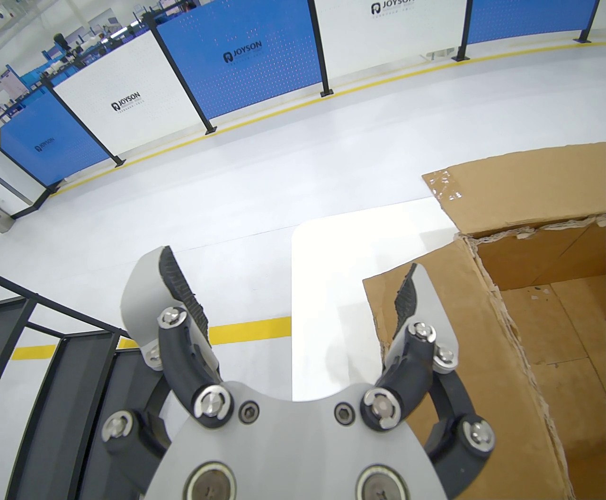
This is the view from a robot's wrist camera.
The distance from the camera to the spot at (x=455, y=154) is 147.8 centimetres.
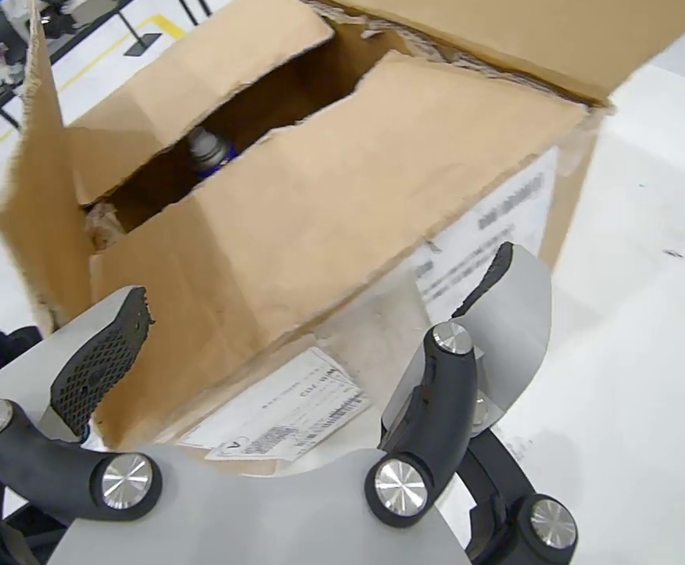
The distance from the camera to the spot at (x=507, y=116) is 16.0 centimetres.
